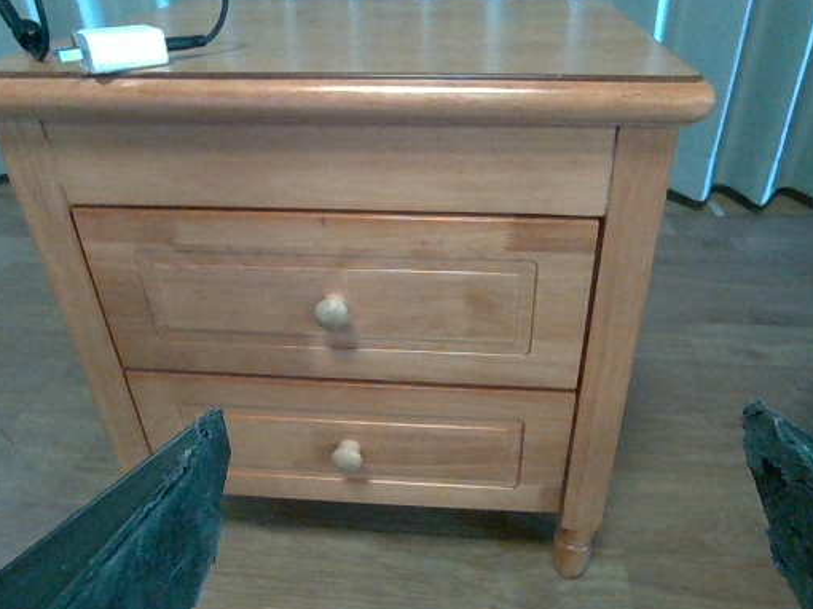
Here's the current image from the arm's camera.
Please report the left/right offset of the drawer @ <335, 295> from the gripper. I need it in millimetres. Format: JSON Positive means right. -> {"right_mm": -75}
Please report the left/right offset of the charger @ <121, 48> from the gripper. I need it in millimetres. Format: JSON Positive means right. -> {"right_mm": -193}
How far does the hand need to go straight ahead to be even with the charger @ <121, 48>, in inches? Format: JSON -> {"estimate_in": 12.8}
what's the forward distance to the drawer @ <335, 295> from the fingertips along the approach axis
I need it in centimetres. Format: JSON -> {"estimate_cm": 32.6}
